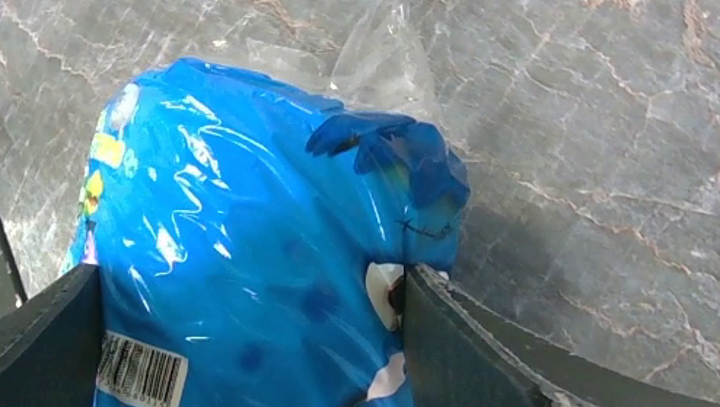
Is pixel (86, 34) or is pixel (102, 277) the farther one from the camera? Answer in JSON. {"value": "pixel (86, 34)"}
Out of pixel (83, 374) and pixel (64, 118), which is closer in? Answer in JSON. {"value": "pixel (83, 374)"}
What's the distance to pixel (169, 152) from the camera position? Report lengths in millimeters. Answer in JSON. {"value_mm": 129}
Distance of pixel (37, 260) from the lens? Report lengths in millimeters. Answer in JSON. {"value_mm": 306}
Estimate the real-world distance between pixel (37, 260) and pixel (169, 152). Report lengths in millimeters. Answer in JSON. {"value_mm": 221}
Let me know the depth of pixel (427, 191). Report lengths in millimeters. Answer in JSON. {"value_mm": 143}
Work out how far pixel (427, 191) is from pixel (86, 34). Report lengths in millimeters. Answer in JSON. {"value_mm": 267}
